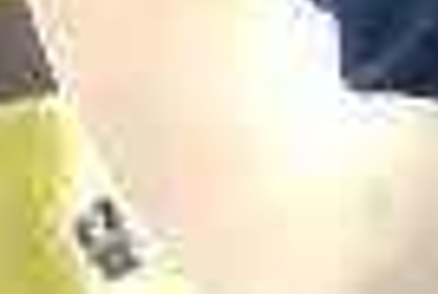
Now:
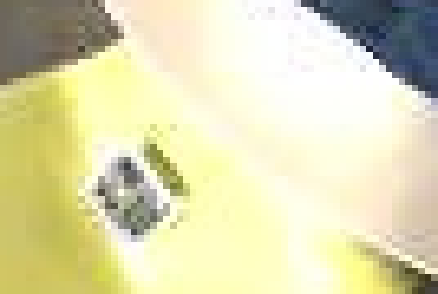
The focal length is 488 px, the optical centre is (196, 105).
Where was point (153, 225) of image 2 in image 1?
[127, 271]
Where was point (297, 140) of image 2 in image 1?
[232, 267]
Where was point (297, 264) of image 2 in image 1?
out of view
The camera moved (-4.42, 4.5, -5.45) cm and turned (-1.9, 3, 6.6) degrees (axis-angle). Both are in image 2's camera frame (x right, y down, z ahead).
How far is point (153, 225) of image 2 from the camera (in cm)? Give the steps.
In image 1: (127, 271)
Lens distortion: too large to triangulate
Estimated depth: about 77.1 cm
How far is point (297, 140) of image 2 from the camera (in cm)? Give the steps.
In image 1: (232, 267)
Lens distortion: too large to triangulate
Estimated depth: about 27.4 cm
